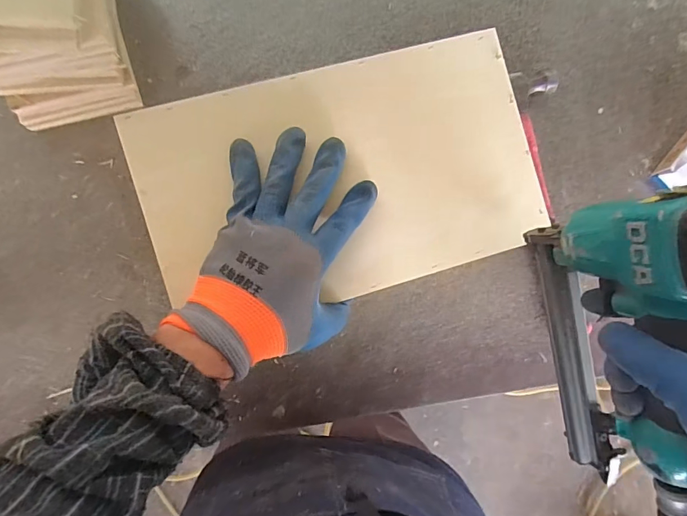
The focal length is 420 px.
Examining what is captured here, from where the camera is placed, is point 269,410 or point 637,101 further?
point 637,101

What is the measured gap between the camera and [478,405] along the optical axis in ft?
4.293

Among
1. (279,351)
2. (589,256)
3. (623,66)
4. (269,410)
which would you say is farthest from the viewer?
(623,66)

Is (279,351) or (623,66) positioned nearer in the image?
(279,351)

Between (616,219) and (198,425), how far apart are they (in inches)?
11.62

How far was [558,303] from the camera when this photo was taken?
0.357 metres

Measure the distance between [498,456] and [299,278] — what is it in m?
1.270

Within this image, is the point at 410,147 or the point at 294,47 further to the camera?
the point at 294,47

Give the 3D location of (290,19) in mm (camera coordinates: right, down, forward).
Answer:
(-63, -283, 502)

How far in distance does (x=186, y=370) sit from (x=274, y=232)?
0.376 ft

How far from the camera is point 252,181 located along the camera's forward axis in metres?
0.347

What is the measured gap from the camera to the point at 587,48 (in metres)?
0.551

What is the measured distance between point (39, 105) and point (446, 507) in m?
0.633

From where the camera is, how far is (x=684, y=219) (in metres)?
0.228

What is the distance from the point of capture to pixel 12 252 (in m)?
0.456

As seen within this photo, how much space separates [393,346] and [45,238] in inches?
15.97

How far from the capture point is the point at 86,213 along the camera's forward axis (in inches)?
18.23

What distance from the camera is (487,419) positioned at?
1302 millimetres

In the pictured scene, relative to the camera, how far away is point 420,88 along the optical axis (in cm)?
38.9

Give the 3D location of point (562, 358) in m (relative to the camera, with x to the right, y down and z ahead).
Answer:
(0.190, 0.087, 0.367)

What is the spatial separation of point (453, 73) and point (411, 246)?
16.4cm

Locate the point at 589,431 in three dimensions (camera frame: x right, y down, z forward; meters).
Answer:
(0.212, 0.149, 0.364)

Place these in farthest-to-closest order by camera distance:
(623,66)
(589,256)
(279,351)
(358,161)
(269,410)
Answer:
(623,66) > (269,410) > (358,161) > (279,351) > (589,256)
